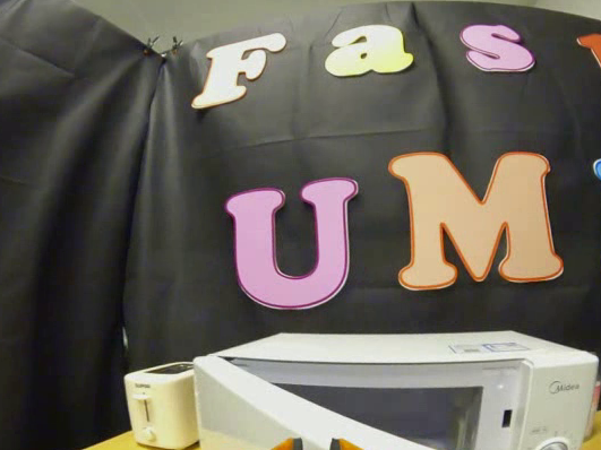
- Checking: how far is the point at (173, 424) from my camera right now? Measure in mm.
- approx. 515 mm
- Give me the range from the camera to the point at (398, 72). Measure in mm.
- approx. 791 mm
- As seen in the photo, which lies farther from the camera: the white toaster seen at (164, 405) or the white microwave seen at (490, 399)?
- the white toaster
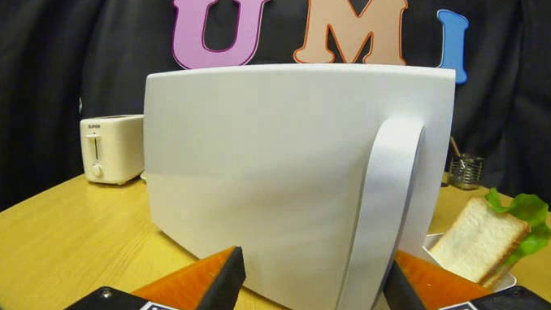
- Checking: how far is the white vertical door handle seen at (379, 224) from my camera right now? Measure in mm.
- approx. 108 mm
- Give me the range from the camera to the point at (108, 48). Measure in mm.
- approx. 653 mm
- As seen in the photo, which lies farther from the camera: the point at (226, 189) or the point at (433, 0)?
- the point at (433, 0)
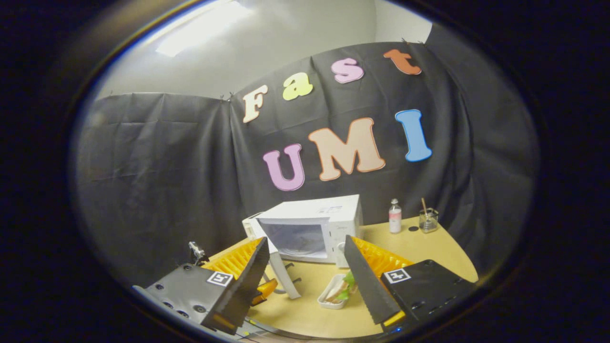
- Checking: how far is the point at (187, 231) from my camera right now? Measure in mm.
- approx. 751 mm
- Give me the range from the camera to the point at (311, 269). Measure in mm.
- approx. 486 mm
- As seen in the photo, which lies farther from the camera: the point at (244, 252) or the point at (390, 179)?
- the point at (390, 179)
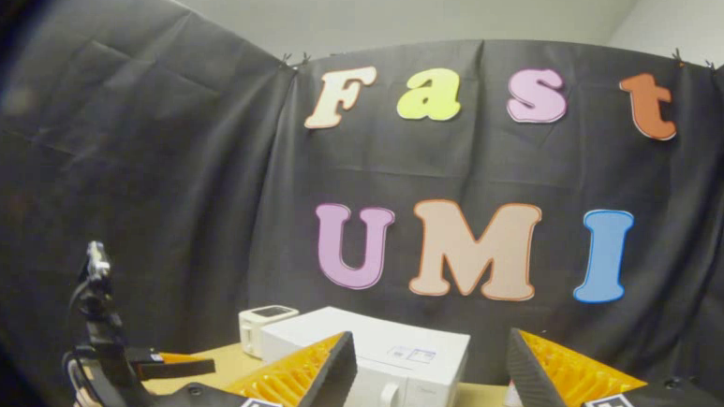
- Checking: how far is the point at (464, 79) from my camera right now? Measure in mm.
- approx. 937 mm
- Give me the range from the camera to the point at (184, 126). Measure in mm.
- approx. 896 mm
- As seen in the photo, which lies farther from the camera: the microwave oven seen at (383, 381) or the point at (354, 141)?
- the point at (354, 141)
